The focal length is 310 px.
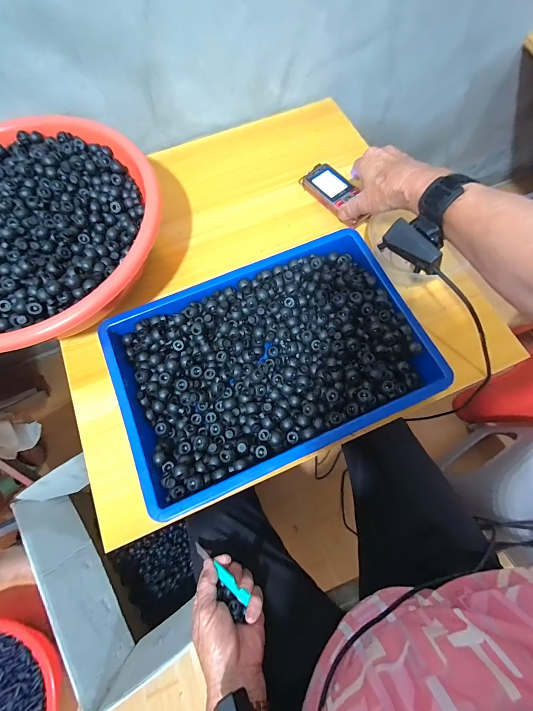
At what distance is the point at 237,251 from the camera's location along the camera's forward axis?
49.9cm

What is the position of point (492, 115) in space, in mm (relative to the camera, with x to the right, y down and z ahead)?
(635, -675, 868)

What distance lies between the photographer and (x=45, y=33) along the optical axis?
0.40m

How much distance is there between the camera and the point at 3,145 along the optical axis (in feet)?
1.44

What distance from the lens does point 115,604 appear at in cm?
62.5

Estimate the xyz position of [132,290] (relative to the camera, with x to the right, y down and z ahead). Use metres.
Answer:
(-0.197, -0.095, 0.452)

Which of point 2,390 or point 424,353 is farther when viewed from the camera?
point 2,390

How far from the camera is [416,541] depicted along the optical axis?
1.510 ft

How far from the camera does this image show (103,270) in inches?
15.29

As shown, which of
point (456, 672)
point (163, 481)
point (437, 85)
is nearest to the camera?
point (456, 672)

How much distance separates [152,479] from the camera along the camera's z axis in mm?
328

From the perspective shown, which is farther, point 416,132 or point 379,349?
point 416,132

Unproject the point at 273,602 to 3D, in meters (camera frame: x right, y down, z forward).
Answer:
(0.010, 0.336, 0.418)

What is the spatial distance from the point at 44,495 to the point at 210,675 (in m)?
0.48

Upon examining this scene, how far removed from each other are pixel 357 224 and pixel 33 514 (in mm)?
786

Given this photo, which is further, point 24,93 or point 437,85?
point 437,85

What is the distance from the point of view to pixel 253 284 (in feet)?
1.38

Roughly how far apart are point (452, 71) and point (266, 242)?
66.3 centimetres

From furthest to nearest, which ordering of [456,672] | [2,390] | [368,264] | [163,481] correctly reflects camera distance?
1. [2,390]
2. [368,264]
3. [163,481]
4. [456,672]

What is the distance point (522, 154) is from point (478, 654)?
154.6 centimetres

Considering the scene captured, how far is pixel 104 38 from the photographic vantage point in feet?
1.39

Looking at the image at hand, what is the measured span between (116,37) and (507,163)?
49.44 inches

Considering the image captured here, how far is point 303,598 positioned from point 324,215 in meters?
0.59
